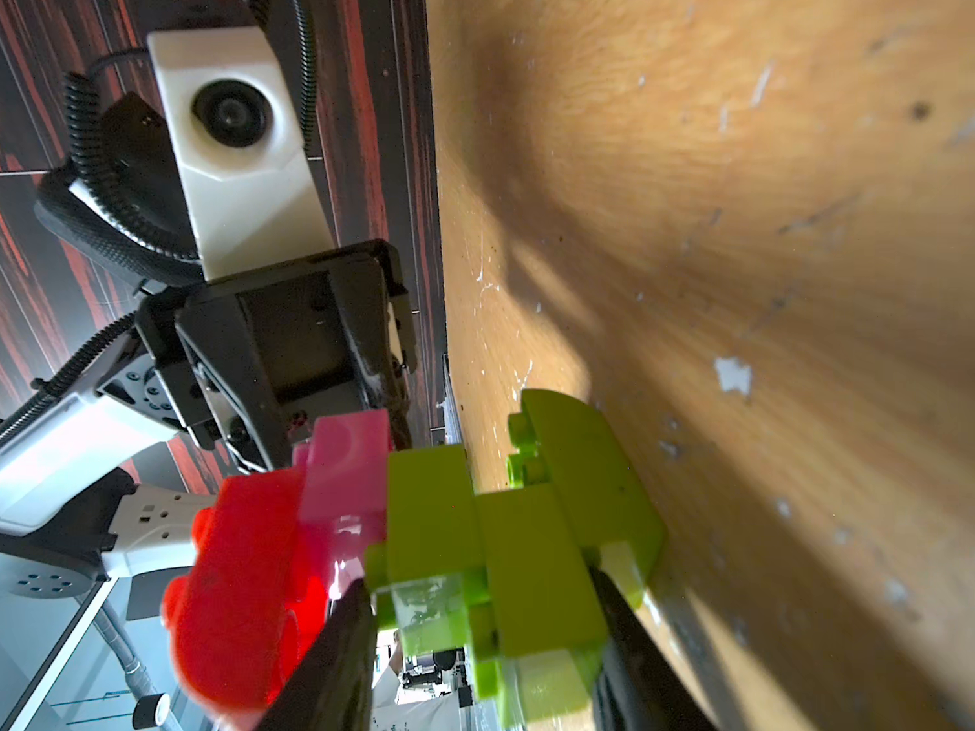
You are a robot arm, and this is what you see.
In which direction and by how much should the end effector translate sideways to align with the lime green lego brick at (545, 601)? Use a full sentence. The arm's lateral step to align the jaws with the lime green lego brick at (545, 601) is 13mm to the right.
